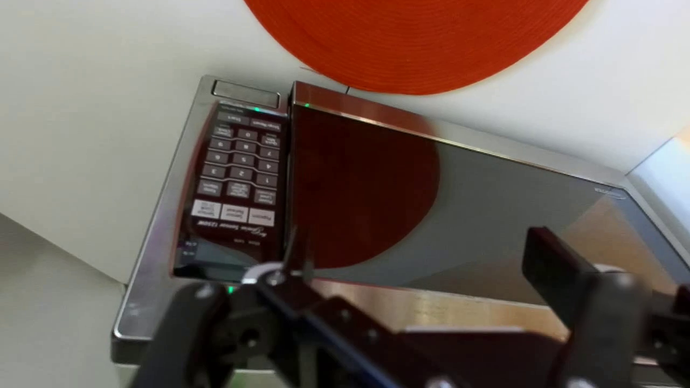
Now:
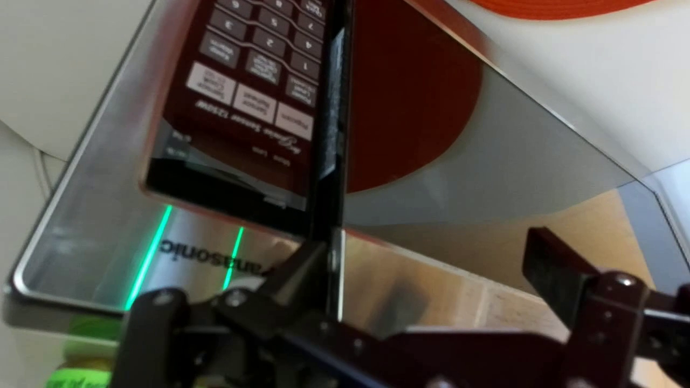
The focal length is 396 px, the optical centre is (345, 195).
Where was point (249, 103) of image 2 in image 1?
[230, 214]
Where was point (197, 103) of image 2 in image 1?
[198, 223]
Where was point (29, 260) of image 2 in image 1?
[120, 321]
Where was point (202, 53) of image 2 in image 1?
[199, 193]
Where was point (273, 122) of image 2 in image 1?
[246, 221]
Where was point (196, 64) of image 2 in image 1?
[196, 201]
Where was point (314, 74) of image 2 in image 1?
[273, 184]
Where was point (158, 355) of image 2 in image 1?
on the gripper
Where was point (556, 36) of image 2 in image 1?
[473, 95]
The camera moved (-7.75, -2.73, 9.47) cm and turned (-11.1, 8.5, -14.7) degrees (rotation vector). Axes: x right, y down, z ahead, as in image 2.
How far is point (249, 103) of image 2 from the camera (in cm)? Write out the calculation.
In image 1: (230, 214)
Lens distortion: small
Without the rotation = (230, 214) rotated by (11.1, -8.5, 14.7) degrees = (170, 96)
Disparity in x = 170 - 249 = -79 px
Pixels from centre = 170 - 345 = -175 px
Depth = (focal length · move right - pixels from centre · move ahead) / disparity = (396 · (-7.75) - (-175) · 9.47) / (-79) = (-3069 - (-1657.25)) / (-79) = -1411.75 / (-79) = 17.9 cm
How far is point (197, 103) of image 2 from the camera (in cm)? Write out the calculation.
In image 1: (198, 223)
Lens distortion: small
Without the rotation = (198, 223) rotated by (11.1, -8.5, 14.7) degrees = (132, 96)
Disparity in x = 132 - 197 = -65 px
Pixels from centre = 132 - 345 = -213 px
Depth = (focal length · move right - pixels from centre · move ahead) / disparity = (396 · (-7.75) - (-213) · 9.47) / (-65) = (-3069 - (-2017.11)) / (-65) = -1051.89 / (-65) = 16.2 cm
